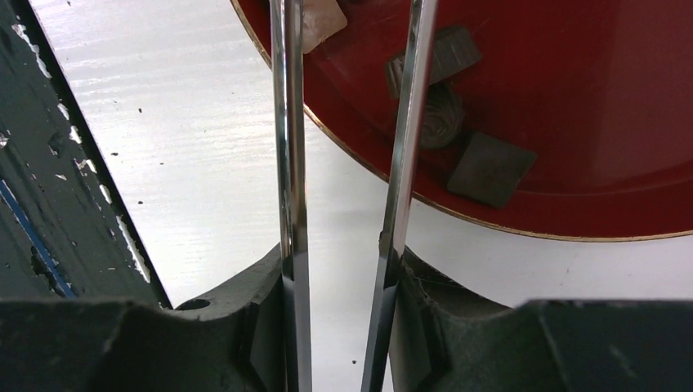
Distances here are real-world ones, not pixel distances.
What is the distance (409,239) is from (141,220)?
0.15 meters

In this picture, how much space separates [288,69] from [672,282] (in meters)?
0.22

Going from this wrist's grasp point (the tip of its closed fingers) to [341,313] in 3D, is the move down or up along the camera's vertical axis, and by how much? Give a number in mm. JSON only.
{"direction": "down", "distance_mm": 54}

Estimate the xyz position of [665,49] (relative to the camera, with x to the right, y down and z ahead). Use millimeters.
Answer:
(124, -57, 136)

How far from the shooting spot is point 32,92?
0.17 metres

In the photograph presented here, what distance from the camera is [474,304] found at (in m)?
0.07

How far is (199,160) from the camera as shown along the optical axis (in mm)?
181

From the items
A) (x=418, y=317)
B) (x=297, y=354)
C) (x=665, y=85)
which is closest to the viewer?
(x=418, y=317)

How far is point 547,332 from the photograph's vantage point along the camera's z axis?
1.28 inches

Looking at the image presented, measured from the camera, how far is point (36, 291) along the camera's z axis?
22.5cm

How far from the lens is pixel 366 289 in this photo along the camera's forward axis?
0.672ft

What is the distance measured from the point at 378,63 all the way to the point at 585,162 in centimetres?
10.3

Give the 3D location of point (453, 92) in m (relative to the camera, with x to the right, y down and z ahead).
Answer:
(0.045, -0.043, 0.146)

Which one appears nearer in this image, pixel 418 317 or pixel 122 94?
pixel 418 317

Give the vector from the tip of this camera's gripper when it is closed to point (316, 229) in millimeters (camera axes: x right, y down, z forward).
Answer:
(-14, 1, 41)

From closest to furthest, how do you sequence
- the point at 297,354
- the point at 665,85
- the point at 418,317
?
the point at 418,317, the point at 297,354, the point at 665,85

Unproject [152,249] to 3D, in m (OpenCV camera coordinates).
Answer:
(-0.115, 0.031, 0.209)

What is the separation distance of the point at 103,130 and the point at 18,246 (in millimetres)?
104

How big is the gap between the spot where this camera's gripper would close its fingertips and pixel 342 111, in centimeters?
5.3

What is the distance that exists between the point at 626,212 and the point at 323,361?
7.48 inches

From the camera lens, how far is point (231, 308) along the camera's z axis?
0.07m

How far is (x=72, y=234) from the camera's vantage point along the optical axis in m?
0.21

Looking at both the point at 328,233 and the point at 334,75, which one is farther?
the point at 328,233

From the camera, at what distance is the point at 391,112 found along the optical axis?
15.5 cm

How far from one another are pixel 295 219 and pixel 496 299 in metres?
0.15

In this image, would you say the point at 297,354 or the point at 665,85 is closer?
the point at 297,354

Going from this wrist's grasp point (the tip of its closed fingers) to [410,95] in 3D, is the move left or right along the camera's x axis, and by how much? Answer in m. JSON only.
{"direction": "right", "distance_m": 0.018}
